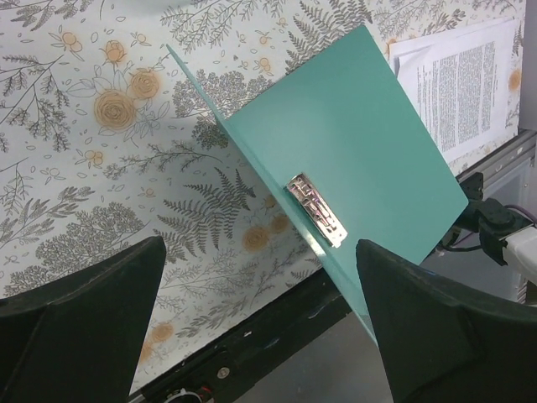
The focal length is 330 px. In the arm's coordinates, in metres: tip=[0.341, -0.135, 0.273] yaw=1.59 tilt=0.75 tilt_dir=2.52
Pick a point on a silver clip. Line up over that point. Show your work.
Silver clip: pixel (316, 209)
Going straight down, the gripper lands at: (148, 161)
Error right in the image ≈ 0.175 m
Error up in the image ≈ -0.060 m
Image right, in the arm's axes = (cos(yaw), sin(yaw)) = (cos(1.59), sin(1.59)) = (-0.019, 1.000)
Image up, in the arm's axes = (-sin(yaw), cos(yaw)) = (-1.000, -0.019)
Move = error right × image right + error up × image up = 0.175 × (-0.019, 1.000) + (-0.060) × (-1.000, -0.019) = (0.057, 0.176) m
Goal = tip + move = (0.341, -0.135) + (0.057, 0.176) = (0.398, 0.041) m
Distance to move = √(0.057² + 0.176²) = 0.185 m
Lined up before moving (within 0.02 m)? 0.185 ≥ 0.02, so no
